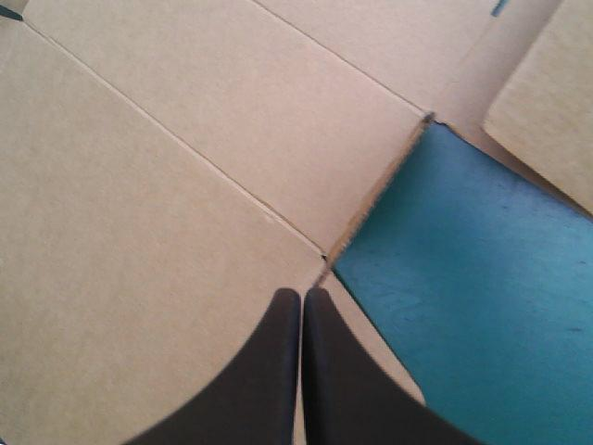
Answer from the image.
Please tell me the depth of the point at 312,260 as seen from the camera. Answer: 27.6 cm
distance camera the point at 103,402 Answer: 32.4 cm
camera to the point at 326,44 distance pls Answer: 27.1 cm
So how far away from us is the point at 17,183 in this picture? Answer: 34.3 cm
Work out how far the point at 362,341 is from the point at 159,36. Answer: 23.3 cm
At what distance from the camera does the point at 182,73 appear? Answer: 30.0 cm
